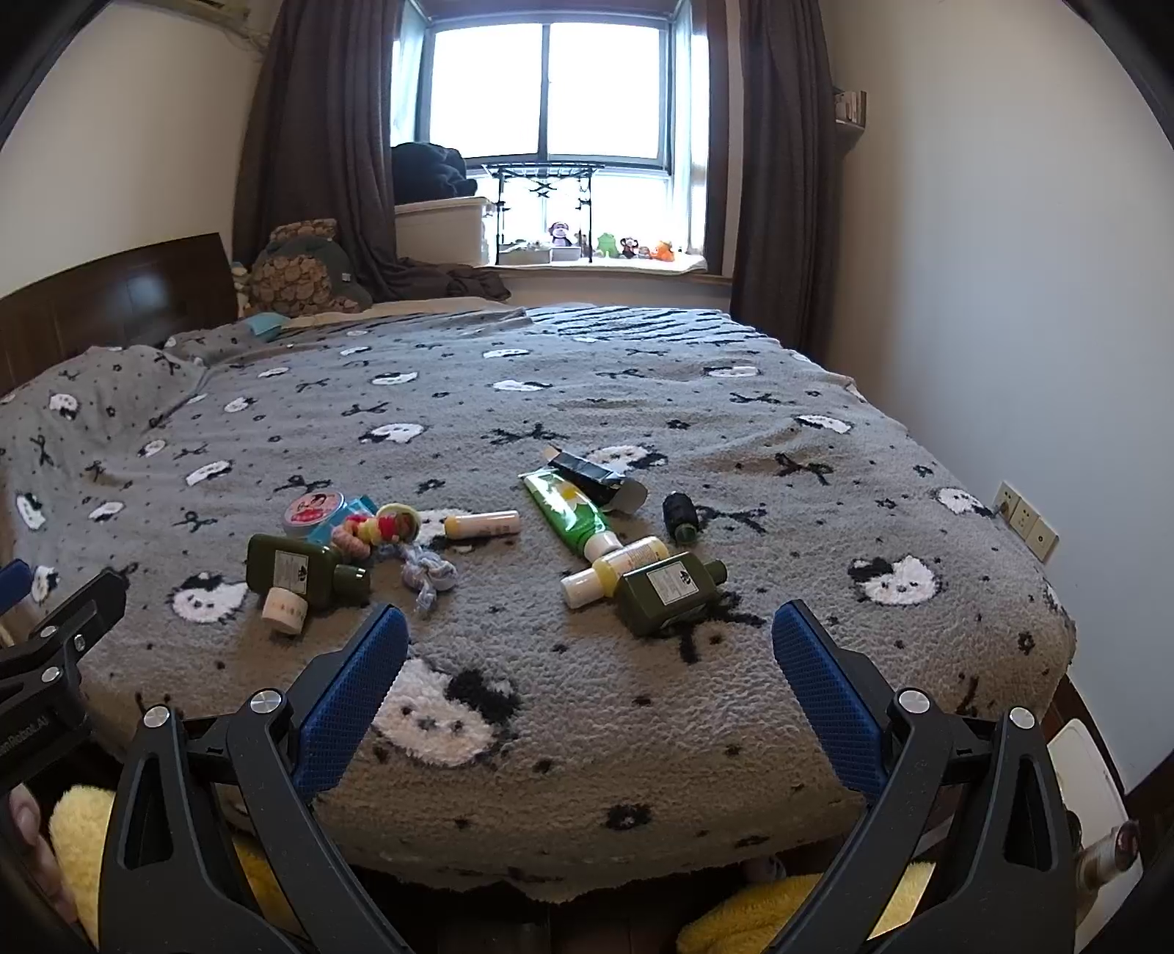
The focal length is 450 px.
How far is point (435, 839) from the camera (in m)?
0.199
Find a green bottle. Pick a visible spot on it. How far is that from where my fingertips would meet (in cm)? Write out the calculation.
Where the fingertips would meet: at (589, 607), depth ≈ 12.9 cm
Green bottle: at (670, 591), depth ≈ 29.4 cm
Forward = object depth - fingertip depth = 29.4 - 12.9 = 16.5 cm
Right of the fingertips ≈ 5.6 cm
Down from the fingertips ≈ 3.6 cm
Distance = sqrt(forward^2 + right^2 + down^2) = sqrt(16.5^2 + 5.6^2 + 3.6^2) = 17.8 cm
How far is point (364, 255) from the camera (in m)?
1.502
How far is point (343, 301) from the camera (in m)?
1.483
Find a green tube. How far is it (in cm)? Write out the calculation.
Position in the image: (572, 514)
Edge pixels: (552, 525), (588, 498)
Span in the image = sqrt((588 - 552)^2 + (525 - 498)^2) = 45 px
Actual span ≈ 4.2 cm
Depth = focal length * actual span / span in the image = 450 * 4.2 / 45 = 42.0 cm
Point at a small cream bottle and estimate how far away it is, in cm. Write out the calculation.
Position in the image: (593, 584)
Edge pixels: (565, 600), (663, 543)
Span in the image = sqrt((663 - 565)^2 + (600 - 543)^2) = 113 px
Actual span ≈ 8.4 cm
Depth = focal length * actual span / span in the image = 450 * 8.4 / 113 = 33.5 cm
